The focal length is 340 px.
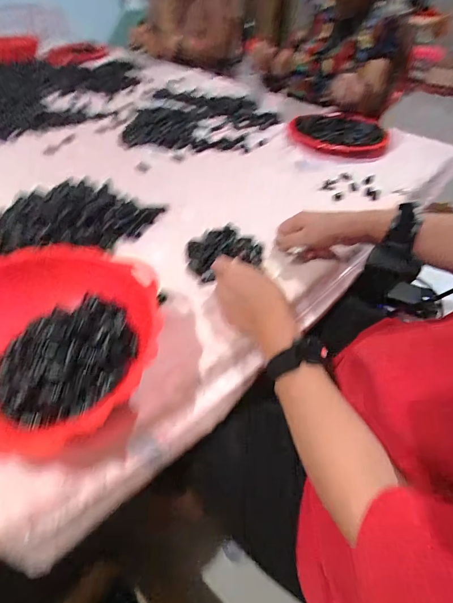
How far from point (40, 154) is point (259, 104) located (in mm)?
653

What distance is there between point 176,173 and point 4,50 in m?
1.08

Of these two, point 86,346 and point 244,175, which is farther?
point 244,175

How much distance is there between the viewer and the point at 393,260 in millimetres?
482

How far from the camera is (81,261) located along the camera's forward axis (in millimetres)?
415

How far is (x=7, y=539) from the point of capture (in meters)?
0.29

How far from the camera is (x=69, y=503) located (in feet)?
1.03

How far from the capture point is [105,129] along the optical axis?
0.88 metres

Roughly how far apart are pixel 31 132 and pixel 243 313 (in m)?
0.83

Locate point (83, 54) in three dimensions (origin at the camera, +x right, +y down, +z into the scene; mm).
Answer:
(-531, -920, 1259)

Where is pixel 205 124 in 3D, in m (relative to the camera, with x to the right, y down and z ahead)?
(-0.061, -0.509, 0.975)

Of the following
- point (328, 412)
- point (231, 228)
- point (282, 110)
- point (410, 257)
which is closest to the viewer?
point (328, 412)

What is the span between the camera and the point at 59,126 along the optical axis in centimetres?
89.9

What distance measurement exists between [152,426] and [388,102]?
4.870 feet

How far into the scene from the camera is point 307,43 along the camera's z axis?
1.23 meters

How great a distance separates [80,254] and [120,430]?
215 millimetres

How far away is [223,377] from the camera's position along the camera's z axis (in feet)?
1.34

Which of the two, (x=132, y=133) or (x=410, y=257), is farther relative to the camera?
(x=132, y=133)

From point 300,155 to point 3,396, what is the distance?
0.76 m

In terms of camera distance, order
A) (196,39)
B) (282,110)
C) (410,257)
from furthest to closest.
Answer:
(196,39) → (282,110) → (410,257)

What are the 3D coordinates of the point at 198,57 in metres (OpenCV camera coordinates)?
(-0.168, -1.462, 2.027)

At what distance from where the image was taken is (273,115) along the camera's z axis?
1.02 metres
